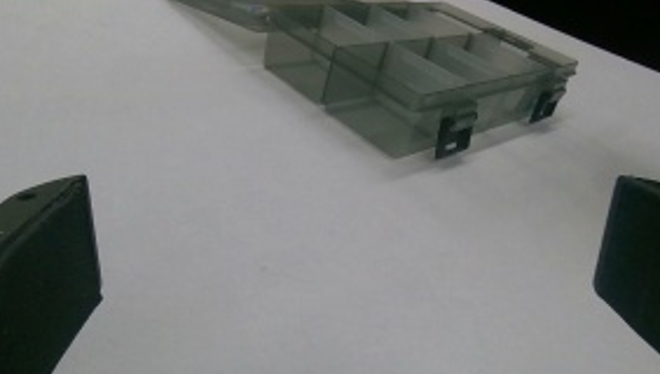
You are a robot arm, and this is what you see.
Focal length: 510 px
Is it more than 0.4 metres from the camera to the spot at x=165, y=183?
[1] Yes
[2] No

[2] No

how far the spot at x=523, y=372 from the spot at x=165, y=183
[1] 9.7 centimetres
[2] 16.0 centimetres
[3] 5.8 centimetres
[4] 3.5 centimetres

[2] 16.0 centimetres

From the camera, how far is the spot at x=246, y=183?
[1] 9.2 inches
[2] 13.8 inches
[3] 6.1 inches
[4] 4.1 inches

[1] 9.2 inches

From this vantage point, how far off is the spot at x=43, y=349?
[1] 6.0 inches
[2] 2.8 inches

[2] 2.8 inches

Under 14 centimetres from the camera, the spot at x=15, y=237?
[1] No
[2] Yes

[2] Yes

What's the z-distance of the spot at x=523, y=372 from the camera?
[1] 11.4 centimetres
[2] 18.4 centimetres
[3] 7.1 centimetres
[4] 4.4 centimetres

[2] 18.4 centimetres

